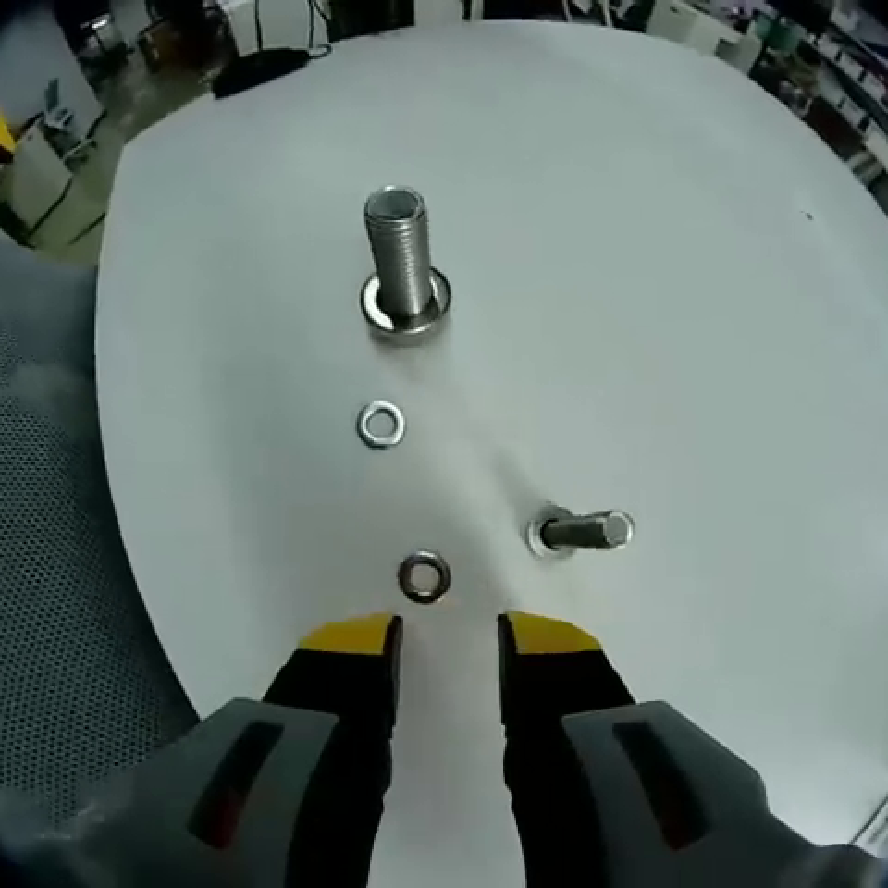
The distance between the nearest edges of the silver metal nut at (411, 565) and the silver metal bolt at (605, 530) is 3.5 centimeters.
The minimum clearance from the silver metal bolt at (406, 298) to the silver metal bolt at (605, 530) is 8.1 centimeters.
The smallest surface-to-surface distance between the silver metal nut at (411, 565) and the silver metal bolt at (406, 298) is 7.8 centimeters.
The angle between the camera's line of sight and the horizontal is 76 degrees.
